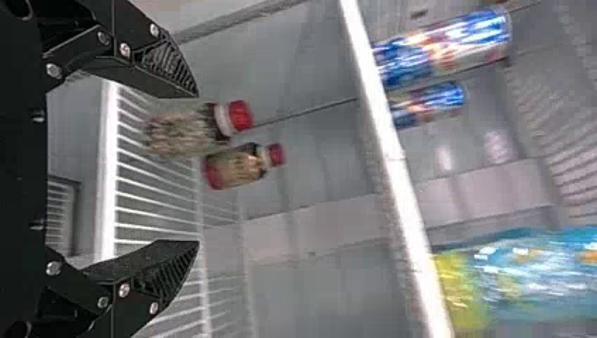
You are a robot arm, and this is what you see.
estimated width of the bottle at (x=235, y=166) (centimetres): 6
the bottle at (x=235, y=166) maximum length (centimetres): 13
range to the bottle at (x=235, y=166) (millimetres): 480
